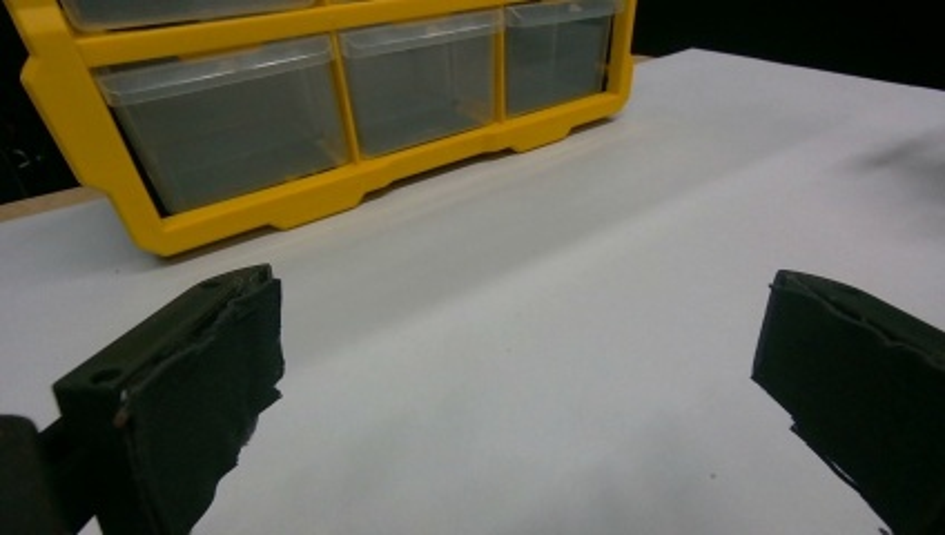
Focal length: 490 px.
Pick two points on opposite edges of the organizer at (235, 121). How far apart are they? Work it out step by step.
Actual span ≈ 34.2 cm
Edges: (47, 127), (576, 127)
Span in the image = 576 - 47 = 529 px
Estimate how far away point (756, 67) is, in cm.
56.3
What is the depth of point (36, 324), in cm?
24.1
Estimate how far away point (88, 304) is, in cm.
25.3
